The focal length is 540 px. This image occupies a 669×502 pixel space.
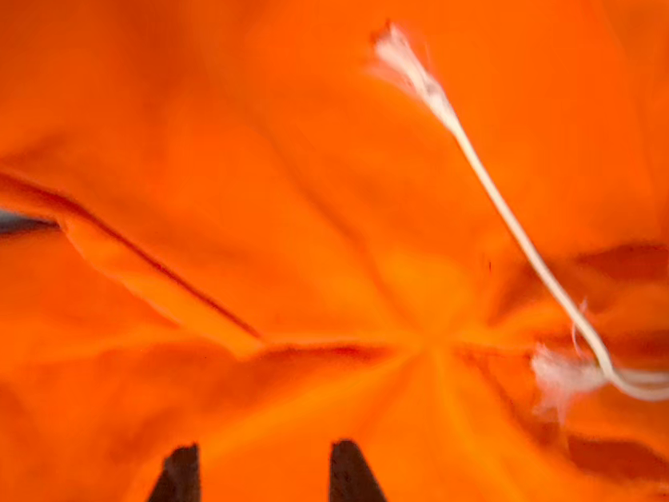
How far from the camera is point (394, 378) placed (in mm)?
264

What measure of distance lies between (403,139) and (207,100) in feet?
0.311

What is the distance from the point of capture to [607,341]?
32.3 cm

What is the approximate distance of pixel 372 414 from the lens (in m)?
0.263

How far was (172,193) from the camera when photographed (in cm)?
19.5

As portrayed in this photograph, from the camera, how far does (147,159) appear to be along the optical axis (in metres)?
0.190

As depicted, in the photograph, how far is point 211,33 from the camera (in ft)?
0.659

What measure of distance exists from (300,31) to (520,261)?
15.6 cm

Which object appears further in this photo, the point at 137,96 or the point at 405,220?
the point at 405,220

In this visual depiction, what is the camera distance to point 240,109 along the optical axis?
0.209 metres

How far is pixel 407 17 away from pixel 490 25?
0.167ft

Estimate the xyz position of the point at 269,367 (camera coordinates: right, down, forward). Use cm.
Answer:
(-2.9, 4.4, 23.4)

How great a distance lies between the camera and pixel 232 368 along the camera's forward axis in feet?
0.746

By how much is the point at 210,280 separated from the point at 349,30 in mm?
119

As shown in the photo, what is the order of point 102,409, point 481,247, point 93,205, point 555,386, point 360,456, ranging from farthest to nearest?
point 555,386, point 481,247, point 102,409, point 93,205, point 360,456

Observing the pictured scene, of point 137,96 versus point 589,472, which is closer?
point 137,96

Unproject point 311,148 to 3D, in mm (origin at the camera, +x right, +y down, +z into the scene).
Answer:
(-11, -41, 227)

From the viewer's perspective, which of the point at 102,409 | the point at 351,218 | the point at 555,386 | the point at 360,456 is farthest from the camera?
the point at 555,386

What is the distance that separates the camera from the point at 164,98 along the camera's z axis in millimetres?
192

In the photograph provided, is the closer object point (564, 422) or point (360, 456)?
point (360, 456)

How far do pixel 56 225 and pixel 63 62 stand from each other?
0.183 ft

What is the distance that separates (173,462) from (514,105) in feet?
0.817

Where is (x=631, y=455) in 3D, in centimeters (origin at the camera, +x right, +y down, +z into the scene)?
(16.0, 10.1, 34.1)
